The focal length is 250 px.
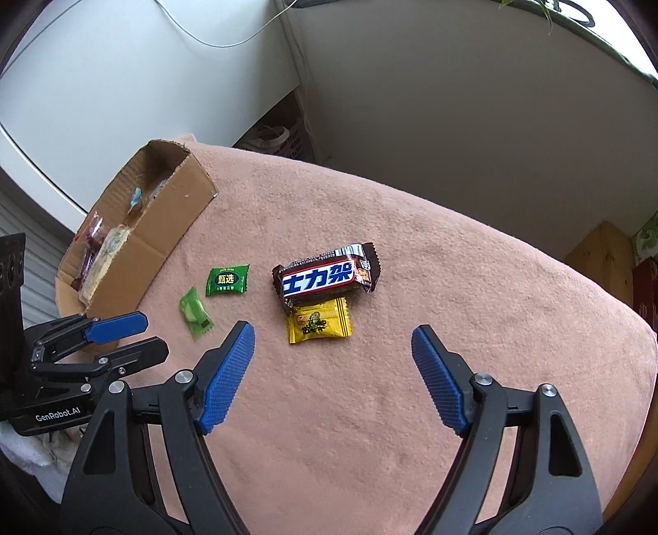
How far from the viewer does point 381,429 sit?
14.1cm

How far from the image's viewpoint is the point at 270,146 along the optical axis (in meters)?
0.68

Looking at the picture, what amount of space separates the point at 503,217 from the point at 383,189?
673mm

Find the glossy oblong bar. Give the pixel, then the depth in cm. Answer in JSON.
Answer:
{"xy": [325, 278], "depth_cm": 17.6}

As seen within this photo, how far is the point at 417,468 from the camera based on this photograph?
4.80 inches

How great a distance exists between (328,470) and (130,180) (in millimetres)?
425

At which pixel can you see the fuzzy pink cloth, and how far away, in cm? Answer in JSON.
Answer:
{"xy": [452, 268], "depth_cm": 17.9}

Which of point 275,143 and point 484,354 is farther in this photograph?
point 275,143

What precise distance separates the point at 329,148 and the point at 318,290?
0.78m

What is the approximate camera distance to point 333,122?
2.322ft

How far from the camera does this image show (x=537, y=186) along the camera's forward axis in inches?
19.12

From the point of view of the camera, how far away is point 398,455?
0.13 metres

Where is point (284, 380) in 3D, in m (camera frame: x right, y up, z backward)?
(-0.033, -0.088, -0.168)

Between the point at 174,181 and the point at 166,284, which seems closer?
the point at 174,181

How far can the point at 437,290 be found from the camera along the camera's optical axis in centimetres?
17.5

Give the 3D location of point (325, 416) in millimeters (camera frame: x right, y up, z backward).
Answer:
(-3, -108, -152)

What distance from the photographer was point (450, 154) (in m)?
0.59

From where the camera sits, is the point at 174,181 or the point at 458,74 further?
the point at 458,74

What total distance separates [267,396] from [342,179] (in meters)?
0.20
